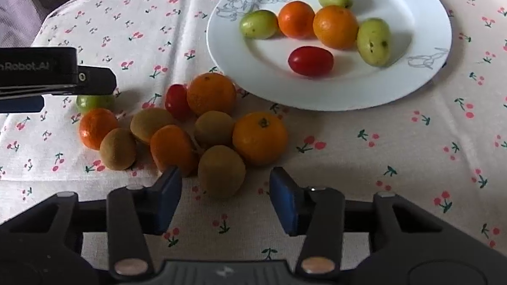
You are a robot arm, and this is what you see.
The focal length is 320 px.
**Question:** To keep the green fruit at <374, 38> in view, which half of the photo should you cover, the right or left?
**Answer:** left

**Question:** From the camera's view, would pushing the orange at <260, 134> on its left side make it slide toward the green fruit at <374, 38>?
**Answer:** yes

